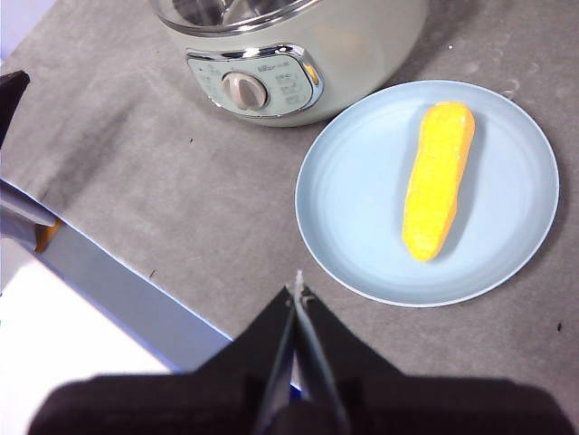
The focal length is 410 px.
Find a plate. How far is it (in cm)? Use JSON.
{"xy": [356, 167], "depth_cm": 37.4}
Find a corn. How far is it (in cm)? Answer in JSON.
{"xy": [447, 129], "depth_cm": 31.9}
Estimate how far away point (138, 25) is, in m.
0.609
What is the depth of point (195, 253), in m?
0.399
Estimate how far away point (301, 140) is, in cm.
41.5
